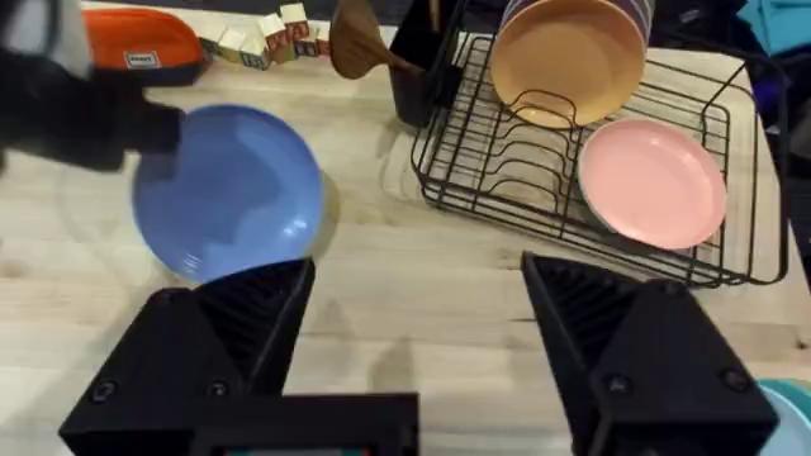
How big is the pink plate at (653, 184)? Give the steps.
Real span: about 18.2 cm
Opposite edges: (580, 153), (725, 211)
Span in pixels = sqrt((725 - 580)^2 + (211 - 153)^2) = 156 px
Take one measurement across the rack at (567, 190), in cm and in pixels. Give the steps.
Real span: about 46.3 cm
Opposite edges: (415, 140), (759, 180)
Span in pixels = sqrt((759 - 415)^2 + (180 - 140)^2) = 346 px
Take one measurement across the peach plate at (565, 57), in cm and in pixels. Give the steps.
Real span: about 17.8 cm
Opposite edges: (489, 63), (644, 63)
Span in pixels = 644 - 489 = 155 px
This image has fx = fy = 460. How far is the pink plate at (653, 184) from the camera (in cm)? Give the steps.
Depth = focal length * real span / span in pixels = 460 * 18.2 / 156 = 53.7 cm
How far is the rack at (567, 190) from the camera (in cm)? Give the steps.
Depth = focal length * real span / span in pixels = 460 * 46.3 / 346 = 61.6 cm
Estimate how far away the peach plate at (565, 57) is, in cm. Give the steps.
Depth = focal length * real span / span in pixels = 460 * 17.8 / 155 = 52.8 cm
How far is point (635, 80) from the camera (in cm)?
54.8
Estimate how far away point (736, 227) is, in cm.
59.1
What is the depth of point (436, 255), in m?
0.551
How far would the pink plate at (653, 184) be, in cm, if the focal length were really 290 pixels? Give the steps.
Depth = focal length * real span / span in pixels = 290 * 18.2 / 156 = 33.8 cm
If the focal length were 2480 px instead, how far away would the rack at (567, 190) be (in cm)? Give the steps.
Depth = focal length * real span / span in pixels = 2480 * 46.3 / 346 = 331.9 cm
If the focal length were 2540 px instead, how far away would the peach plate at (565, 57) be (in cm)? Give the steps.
Depth = focal length * real span / span in pixels = 2540 * 17.8 / 155 = 291.7 cm
